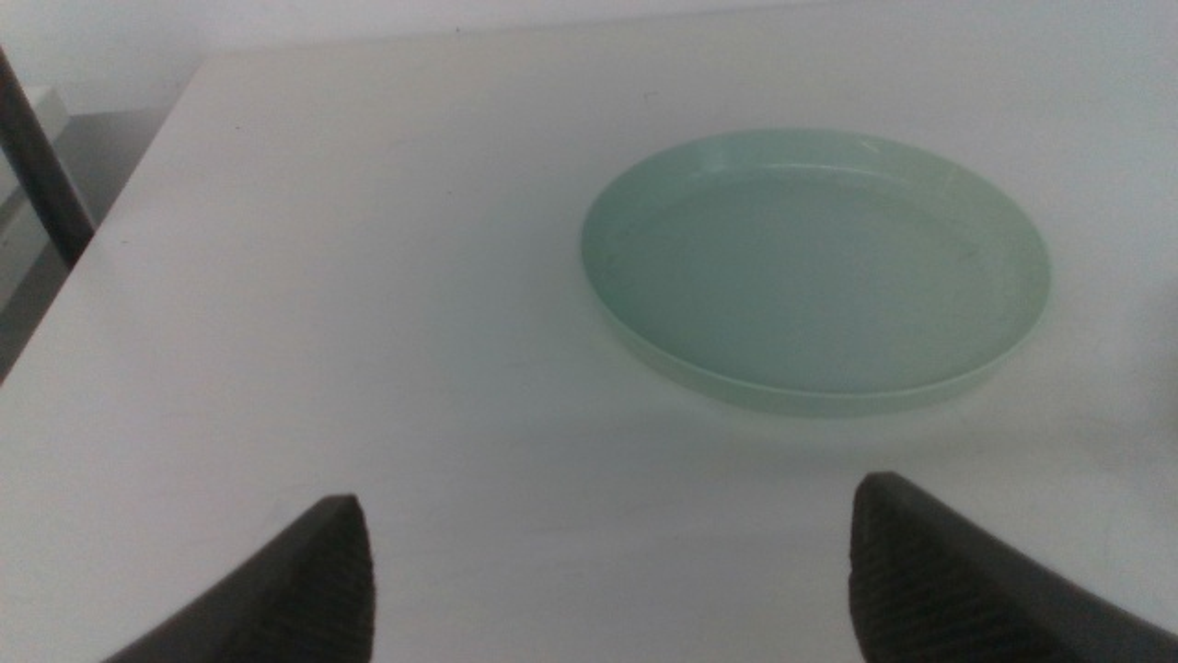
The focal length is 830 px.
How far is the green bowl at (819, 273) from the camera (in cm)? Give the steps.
Physical span ≈ 18.8 cm
Opposite edges: (588, 272), (1048, 272)
Span in pixels = 1048 - 588 = 460 px
Depth = focal length * physical span / span in pixels = 830 * 18.8 / 460 = 33.9 cm
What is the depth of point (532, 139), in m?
0.465
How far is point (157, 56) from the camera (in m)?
0.578
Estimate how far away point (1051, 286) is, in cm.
33.2
